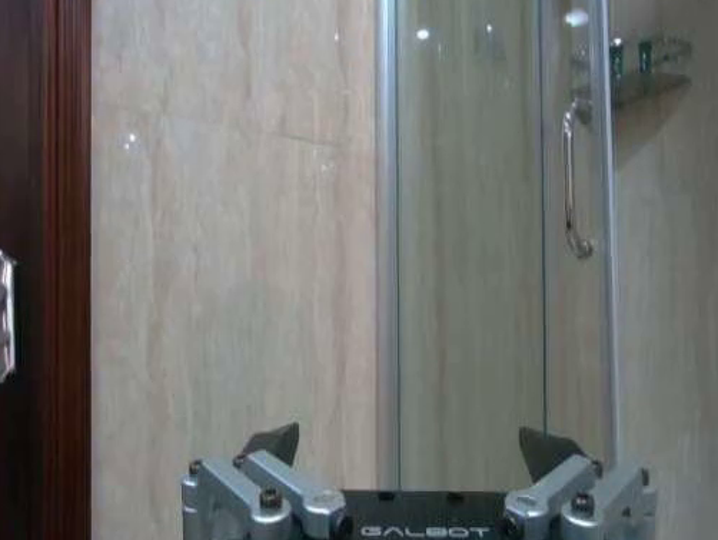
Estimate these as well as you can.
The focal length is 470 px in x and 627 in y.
Which is nearest the camera out of the surface at (195, 431) and the surface at (325, 275)?
=> the surface at (195, 431)
Give an estimate of the distance between the surface at (301, 348) and the surface at (325, 275). Report lengths in centimetres. Spell it out.
=> eleven centimetres
Estimate the camera's range to the surface at (438, 277). Report lengths in centimetres. Spell it out.
=> eighty-five centimetres
Tell me the distance from the viewpoint to the surface at (416, 43). Report lengths in centimetres. Spell it out.
=> ninety-four centimetres
Which of the surface at (704, 218) or the surface at (301, 348) is the shorter distance from the camera?
=> the surface at (301, 348)
Range to the surface at (15, 221) in centimetres? Spell it out.
=> seventy-six centimetres
Let me check the distance from the surface at (438, 277) to the surface at (416, 43). Report lengths in centimetres. Spell it out.
=> thirty-six centimetres
